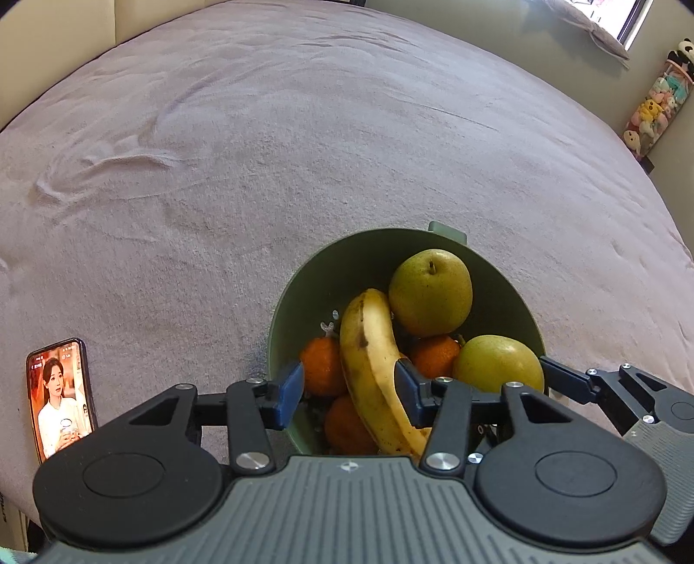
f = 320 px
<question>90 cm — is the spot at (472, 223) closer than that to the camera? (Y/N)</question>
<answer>Y</answer>
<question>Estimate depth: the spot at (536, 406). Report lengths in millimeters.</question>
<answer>about 81 mm</answer>
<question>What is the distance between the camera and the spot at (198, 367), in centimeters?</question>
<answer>about 22.5 cm</answer>
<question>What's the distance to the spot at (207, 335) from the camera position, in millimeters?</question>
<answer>about 239 mm</answer>
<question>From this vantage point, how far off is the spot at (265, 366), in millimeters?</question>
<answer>about 238 mm</answer>
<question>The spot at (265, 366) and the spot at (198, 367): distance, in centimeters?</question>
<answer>about 5.3 cm</answer>
